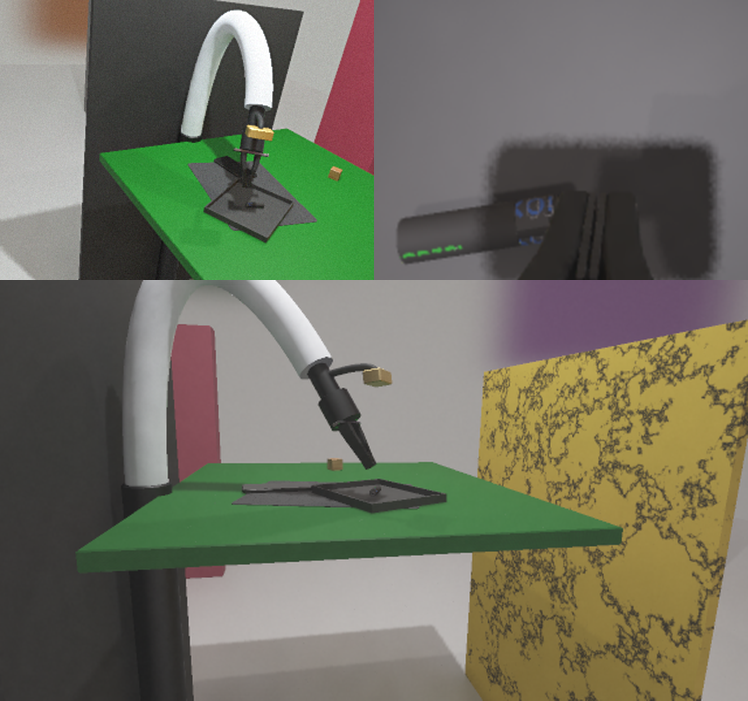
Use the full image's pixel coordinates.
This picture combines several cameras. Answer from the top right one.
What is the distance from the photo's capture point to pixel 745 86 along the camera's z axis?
208mm

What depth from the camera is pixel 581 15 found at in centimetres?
21.4

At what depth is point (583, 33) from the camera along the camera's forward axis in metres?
0.21

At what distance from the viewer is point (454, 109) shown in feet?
0.71

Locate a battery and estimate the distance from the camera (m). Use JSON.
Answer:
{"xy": [474, 230], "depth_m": 0.200}

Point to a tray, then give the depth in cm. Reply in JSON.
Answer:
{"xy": [511, 97], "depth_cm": 21.5}

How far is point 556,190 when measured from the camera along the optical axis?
0.21 meters

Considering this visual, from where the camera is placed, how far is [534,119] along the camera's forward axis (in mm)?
214

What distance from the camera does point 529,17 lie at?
0.22 meters
